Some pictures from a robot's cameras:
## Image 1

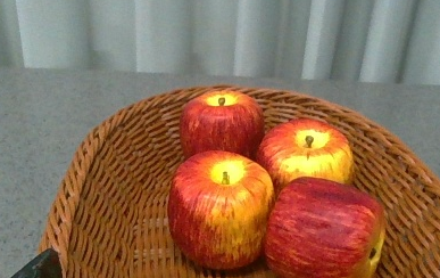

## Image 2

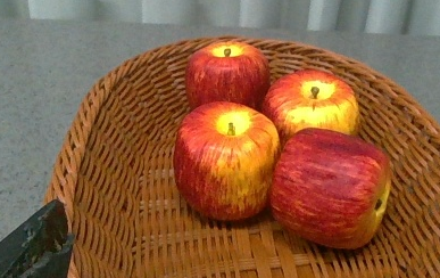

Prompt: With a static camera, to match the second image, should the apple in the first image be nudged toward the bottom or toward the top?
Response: toward the top

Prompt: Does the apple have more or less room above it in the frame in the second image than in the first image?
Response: less

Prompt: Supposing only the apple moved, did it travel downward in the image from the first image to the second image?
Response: no

